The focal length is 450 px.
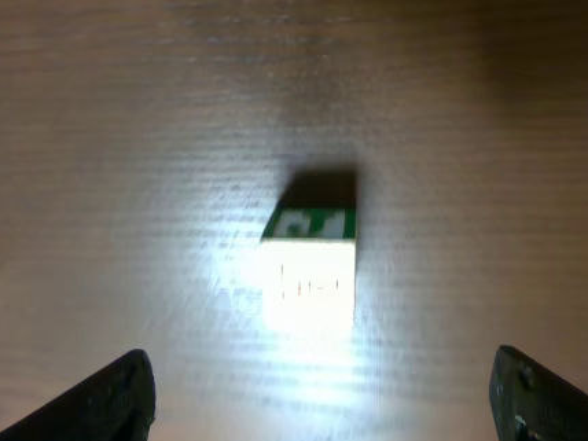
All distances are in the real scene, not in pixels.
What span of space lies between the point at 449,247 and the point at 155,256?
0.366 feet

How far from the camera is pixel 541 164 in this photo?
0.477 ft

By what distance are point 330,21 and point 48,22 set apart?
0.299 ft

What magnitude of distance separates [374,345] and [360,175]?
7.2cm

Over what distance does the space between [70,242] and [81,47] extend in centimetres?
7.4

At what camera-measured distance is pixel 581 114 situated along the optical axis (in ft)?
0.454

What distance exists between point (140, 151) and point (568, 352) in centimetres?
18.1

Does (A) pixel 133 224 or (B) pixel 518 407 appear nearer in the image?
(B) pixel 518 407

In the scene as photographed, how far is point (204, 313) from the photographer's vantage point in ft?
0.602

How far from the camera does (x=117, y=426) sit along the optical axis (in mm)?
82

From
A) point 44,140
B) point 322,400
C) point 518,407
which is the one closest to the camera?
point 518,407

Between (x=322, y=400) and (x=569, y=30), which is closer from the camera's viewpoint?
(x=569, y=30)

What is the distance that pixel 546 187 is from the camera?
148mm

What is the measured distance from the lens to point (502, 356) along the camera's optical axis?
0.294ft

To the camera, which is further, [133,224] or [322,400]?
[322,400]

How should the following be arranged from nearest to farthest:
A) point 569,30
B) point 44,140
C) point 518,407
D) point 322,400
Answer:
point 518,407 < point 569,30 < point 44,140 < point 322,400

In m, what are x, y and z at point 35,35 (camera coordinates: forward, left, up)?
(0.149, 0.085, 0.061)

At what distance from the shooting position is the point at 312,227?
0.143 metres

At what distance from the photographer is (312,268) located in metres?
0.136

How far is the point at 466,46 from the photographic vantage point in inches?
5.32

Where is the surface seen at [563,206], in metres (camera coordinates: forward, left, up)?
(0.150, -0.094, 0.005)

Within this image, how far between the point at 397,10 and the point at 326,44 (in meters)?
0.024

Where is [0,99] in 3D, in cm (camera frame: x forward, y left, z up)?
(15.9, 10.2, 4.2)
